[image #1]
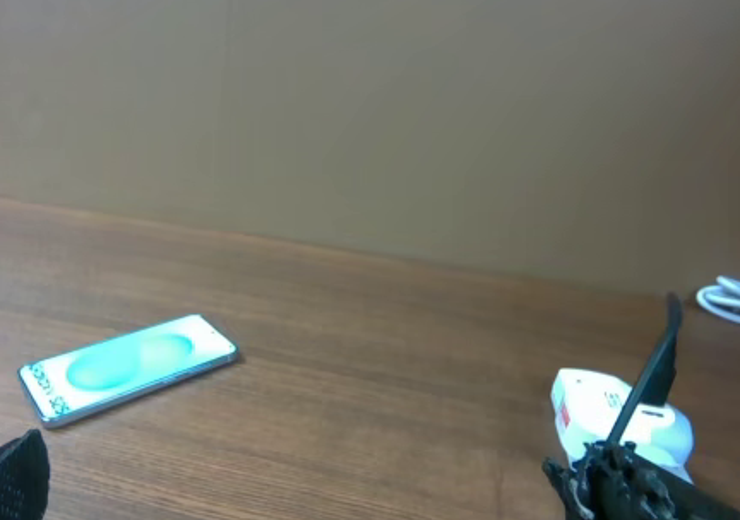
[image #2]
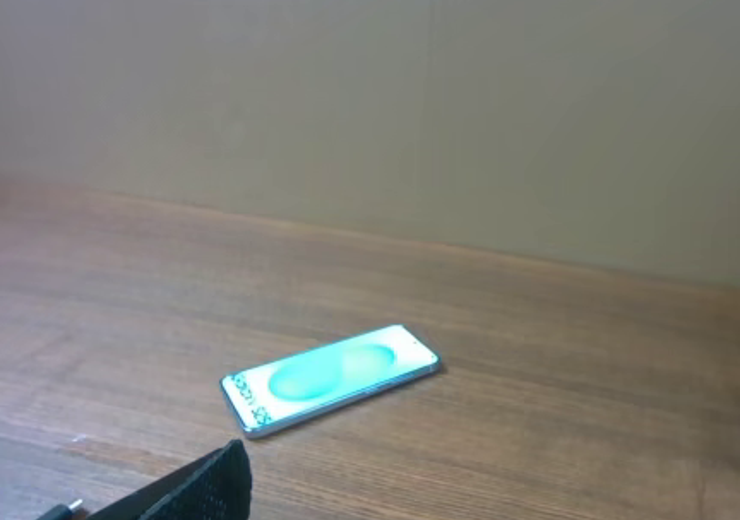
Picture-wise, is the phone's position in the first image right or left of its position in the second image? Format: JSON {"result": "left"}
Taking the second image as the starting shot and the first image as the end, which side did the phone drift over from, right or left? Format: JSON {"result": "right"}
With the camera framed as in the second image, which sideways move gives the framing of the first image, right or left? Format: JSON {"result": "right"}
